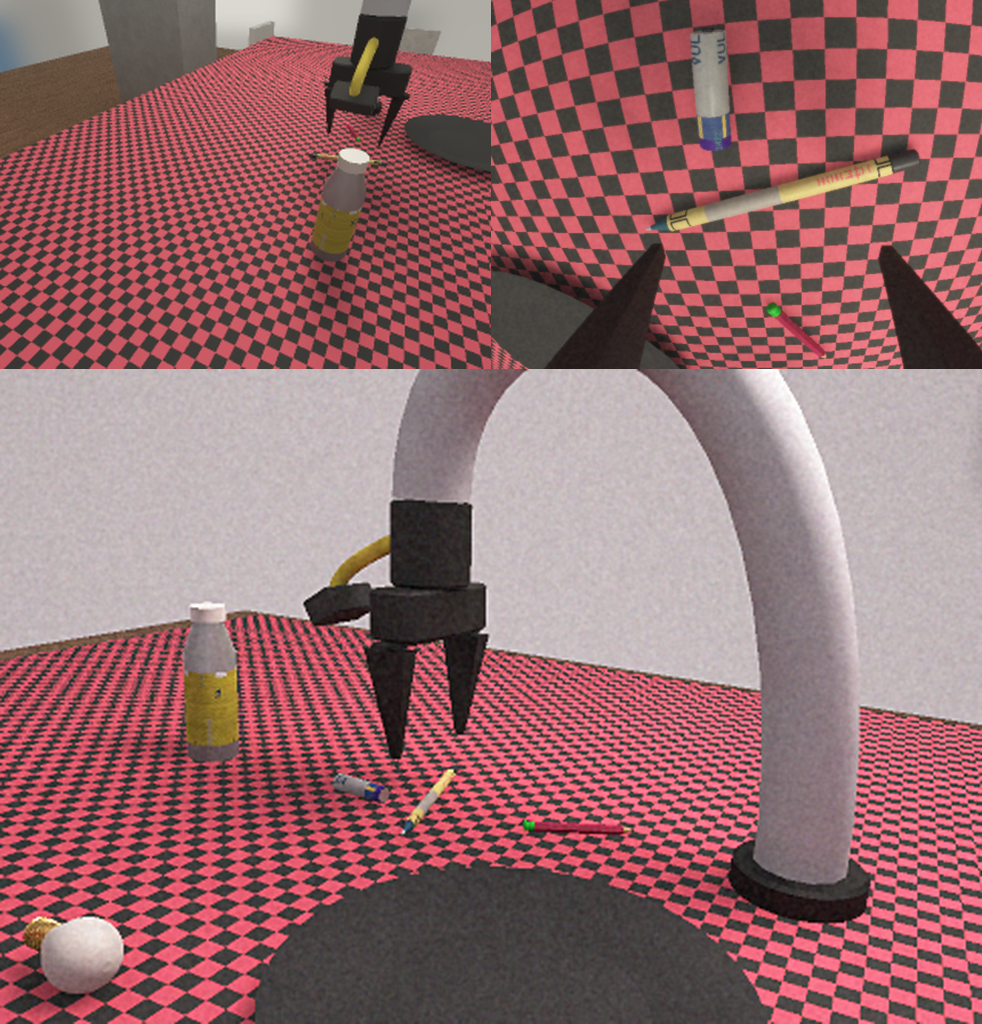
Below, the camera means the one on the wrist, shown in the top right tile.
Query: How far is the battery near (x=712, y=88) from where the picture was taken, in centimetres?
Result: about 12.9cm
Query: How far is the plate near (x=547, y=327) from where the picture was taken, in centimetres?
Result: about 27.7cm
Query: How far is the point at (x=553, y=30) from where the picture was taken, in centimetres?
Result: about 13.5cm
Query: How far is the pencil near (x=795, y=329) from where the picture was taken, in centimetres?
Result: about 22.0cm
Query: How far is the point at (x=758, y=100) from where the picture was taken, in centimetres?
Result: about 14.4cm
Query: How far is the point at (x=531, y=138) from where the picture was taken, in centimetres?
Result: about 16.9cm
